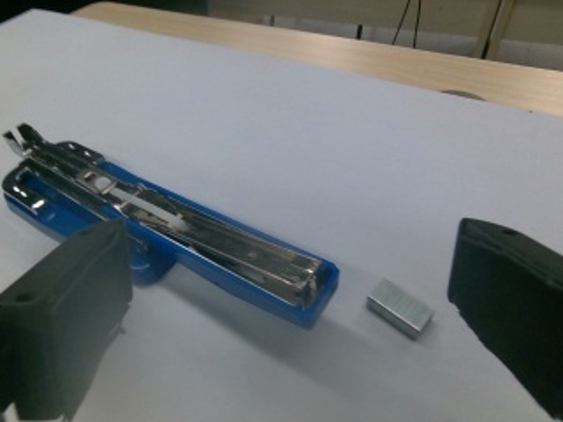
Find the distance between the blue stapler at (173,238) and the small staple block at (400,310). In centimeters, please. ~9.9 centimetres
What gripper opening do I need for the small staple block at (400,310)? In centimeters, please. 1.4 centimetres, roughly.
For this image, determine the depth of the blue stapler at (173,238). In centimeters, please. Approximately 16.4 centimetres.
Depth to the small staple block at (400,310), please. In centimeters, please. Close to 15.6 centimetres.
